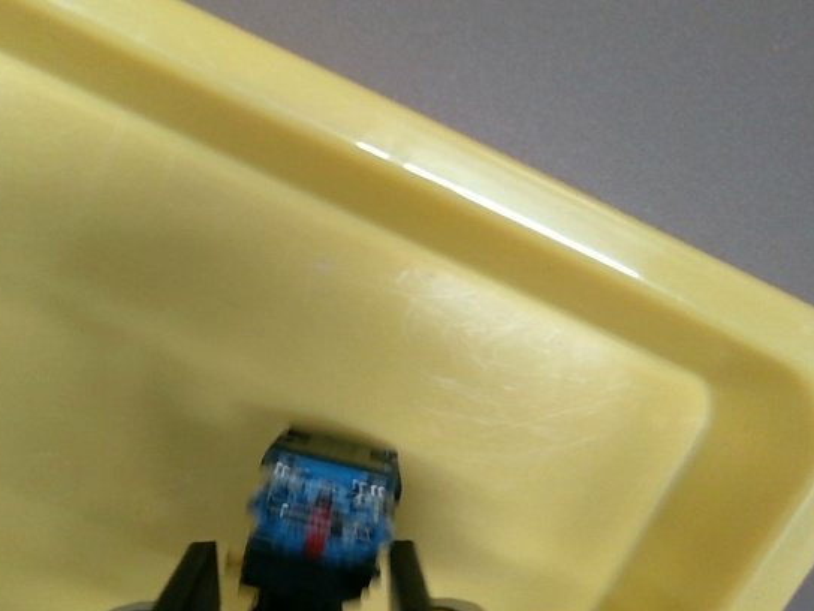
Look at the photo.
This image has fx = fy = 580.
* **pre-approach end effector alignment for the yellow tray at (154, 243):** 3.9 centimeters to the left, then 9.2 centimeters up
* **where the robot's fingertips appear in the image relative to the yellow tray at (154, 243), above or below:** below
